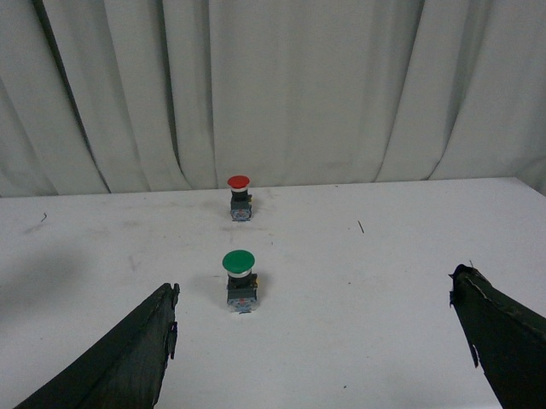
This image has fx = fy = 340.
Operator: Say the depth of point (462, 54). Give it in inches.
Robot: About 22.7 inches.
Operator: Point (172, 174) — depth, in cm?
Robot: About 68.0 centimetres.
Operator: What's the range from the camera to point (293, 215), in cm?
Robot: About 61.9 centimetres.
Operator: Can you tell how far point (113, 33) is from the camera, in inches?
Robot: About 20.3 inches.
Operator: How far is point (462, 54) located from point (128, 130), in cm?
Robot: About 60.7 centimetres.
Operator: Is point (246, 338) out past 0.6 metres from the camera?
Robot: Nope.
